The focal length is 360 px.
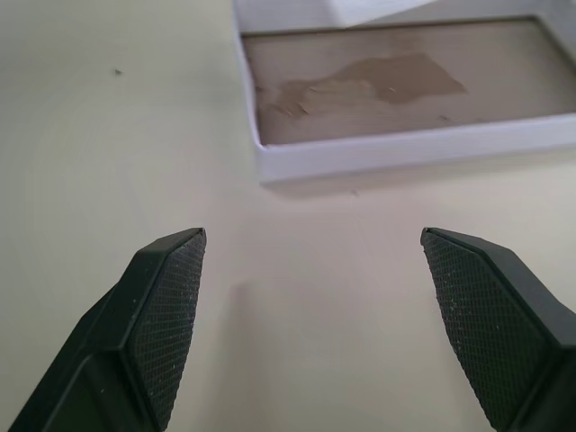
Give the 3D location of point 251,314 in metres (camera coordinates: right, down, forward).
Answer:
(-0.010, 0.032, 0.114)

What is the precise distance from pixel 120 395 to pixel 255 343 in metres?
0.054

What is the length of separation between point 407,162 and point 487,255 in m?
0.081

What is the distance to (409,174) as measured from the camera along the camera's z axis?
0.492 feet

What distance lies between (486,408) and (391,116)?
0.124 metres

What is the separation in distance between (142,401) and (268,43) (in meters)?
0.167

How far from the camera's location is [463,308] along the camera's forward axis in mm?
79

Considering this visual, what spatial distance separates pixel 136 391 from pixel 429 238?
0.259 feet

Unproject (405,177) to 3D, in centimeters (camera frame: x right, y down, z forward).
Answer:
(5.1, -1.6, 14.9)

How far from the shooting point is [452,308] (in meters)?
0.085

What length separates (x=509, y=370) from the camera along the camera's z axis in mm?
63

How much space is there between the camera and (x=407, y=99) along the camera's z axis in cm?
16.7

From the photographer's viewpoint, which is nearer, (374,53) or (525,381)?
(525,381)

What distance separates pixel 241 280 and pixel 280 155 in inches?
1.83

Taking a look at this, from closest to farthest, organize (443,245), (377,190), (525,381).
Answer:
(525,381), (443,245), (377,190)

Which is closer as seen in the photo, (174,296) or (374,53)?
(174,296)

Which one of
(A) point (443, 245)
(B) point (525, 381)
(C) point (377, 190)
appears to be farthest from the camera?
(C) point (377, 190)

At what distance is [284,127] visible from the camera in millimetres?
155

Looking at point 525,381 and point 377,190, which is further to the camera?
point 377,190

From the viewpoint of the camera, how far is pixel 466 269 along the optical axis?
0.078m

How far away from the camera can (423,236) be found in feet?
0.340

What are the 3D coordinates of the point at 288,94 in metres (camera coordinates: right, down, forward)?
(0.002, -0.056, 0.164)

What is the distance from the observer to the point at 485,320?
0.230 ft
